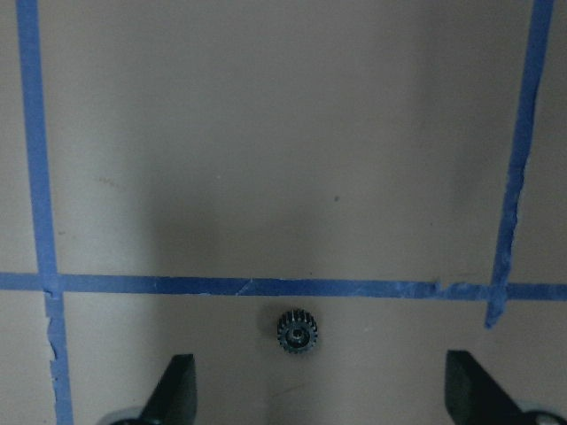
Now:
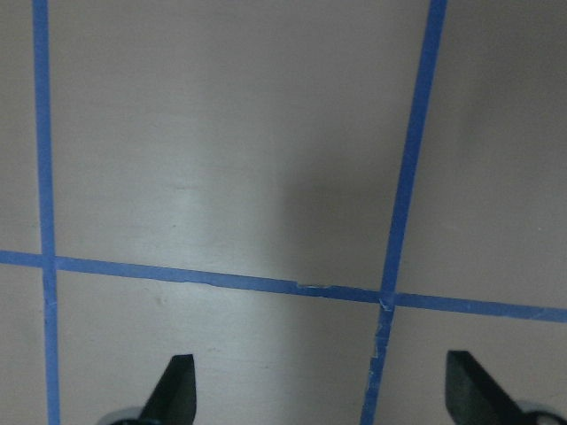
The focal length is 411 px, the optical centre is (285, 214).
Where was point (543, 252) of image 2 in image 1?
[233, 208]
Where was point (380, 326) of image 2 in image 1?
[52, 318]
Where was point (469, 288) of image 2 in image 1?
[151, 261]
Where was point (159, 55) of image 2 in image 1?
out of view
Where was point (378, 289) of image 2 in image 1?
[37, 271]
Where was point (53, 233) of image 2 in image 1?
out of view
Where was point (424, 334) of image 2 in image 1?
[110, 324]
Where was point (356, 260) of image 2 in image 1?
out of view
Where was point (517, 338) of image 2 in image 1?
[227, 320]
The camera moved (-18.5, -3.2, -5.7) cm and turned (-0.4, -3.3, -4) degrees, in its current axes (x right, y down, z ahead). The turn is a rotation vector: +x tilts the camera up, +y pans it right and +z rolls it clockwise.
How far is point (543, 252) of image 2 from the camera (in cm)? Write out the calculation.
Same point in image 1: (233, 208)
Lens distortion: small
Without the rotation = (233, 208) rotated by (0.4, 3.3, 4) degrees = (258, 202)
Disparity in x = 258 - 543 = -285 px
Pixels from centre = 258 - 285 = -27 px
Depth = (focal length × move right - pixels from centre × move ahead) / disparity = (411 × (-18.5) - (-27) × (-5.7)) / (-285) = (-7603.5 - 153.9) / (-285) = -7757.4 / (-285) = 27.2 cm
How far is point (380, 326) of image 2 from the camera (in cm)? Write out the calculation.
Same point in image 1: (52, 318)
Lens distortion: small
Without the rotation = (52, 318) rotated by (0.4, 3.3, 4) degrees = (76, 297)
Disparity in x = 76 - 380 = -304 px
Pixels from centre = 76 - 285 = -209 px
Depth = (focal length × move right - pixels from centre × move ahead) / disparity = (411 × (-18.5) - (-209) × (-5.7)) / (-304) = (-7603.5 - 1191.3) / (-304) = -8794.8 / (-304) = 28.9 cm
